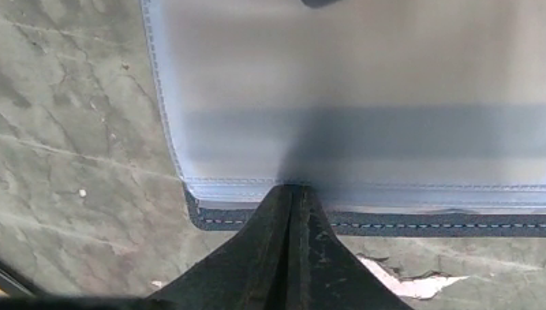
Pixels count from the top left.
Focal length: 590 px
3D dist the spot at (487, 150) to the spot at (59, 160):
11.7 cm
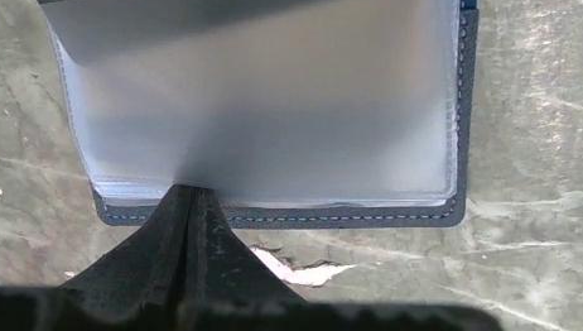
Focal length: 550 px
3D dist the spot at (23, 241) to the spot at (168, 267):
10.9 cm
